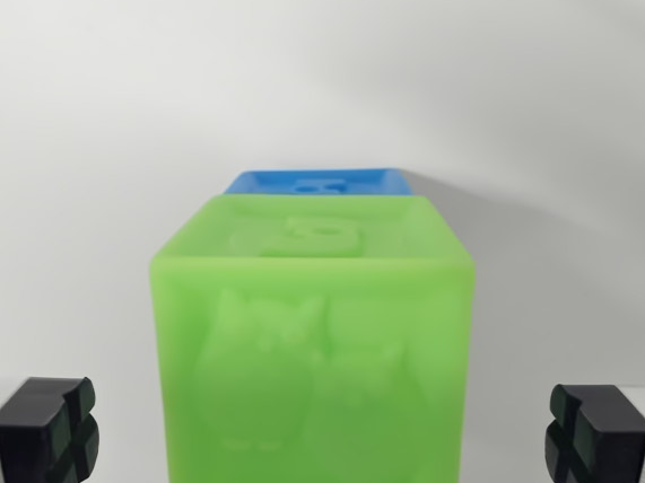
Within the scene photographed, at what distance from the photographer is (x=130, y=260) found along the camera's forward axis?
0.206m

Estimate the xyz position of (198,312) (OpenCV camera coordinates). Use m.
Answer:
(-0.021, 0.012, 0.097)

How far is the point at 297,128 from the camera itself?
0.631 ft

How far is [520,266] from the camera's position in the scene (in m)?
0.204

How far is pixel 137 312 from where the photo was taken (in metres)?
0.211

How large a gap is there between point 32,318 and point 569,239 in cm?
19.6

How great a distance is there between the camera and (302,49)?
185 millimetres

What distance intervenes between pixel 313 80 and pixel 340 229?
88 mm

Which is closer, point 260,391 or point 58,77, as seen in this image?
point 260,391

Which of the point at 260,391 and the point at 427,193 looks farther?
the point at 427,193

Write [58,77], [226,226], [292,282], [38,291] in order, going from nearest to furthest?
[292,282]
[226,226]
[58,77]
[38,291]

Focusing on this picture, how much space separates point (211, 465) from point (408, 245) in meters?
0.054

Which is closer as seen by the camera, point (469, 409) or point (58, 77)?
point (58, 77)

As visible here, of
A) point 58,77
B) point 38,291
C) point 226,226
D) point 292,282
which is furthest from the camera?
point 38,291

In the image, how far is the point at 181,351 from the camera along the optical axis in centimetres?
9.9

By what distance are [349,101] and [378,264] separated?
4.11 inches

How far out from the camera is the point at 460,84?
187mm

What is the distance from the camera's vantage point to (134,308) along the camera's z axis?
211 millimetres

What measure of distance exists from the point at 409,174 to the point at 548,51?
58 millimetres

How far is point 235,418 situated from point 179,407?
1.0 cm

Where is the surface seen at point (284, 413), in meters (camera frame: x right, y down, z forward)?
(-0.007, 0.031, 0.103)

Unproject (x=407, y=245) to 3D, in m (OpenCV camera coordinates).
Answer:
(0.016, 0.001, 0.106)

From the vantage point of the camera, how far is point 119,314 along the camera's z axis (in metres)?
0.212
